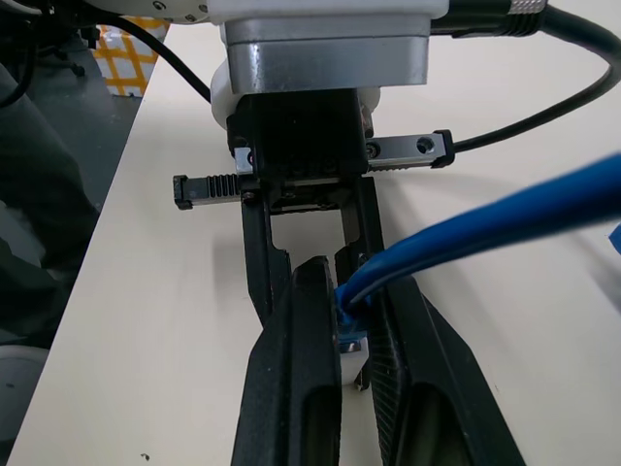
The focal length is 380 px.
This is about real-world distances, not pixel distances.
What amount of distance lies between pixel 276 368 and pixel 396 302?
25 millimetres

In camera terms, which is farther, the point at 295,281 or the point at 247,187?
the point at 247,187

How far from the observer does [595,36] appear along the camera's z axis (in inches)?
3.79

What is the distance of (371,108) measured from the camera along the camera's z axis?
0.505ft

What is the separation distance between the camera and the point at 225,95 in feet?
0.420

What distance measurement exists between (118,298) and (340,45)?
0.469ft

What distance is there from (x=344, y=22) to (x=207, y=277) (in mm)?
126

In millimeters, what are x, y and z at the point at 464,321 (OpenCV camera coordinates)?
(63, 34, 152)

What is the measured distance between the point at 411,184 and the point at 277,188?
0.105m

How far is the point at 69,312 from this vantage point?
0.164 metres

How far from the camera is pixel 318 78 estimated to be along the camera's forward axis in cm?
8.1

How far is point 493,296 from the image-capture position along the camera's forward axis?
0.525 feet

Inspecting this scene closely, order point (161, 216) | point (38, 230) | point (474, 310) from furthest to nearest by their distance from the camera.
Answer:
1. point (38, 230)
2. point (161, 216)
3. point (474, 310)

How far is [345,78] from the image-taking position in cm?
8.1

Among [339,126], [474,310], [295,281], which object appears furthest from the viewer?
[474,310]

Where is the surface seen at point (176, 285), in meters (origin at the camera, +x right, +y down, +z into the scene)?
(-0.058, 0.022, 0.170)

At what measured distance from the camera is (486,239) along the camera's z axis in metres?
0.047

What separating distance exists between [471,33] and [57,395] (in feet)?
0.587

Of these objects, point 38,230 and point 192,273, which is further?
point 38,230

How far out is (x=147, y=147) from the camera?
0.244 m

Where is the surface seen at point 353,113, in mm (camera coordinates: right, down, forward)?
(15, -38, 119)

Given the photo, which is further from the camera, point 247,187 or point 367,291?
point 247,187

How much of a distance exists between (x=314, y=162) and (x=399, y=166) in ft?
0.136
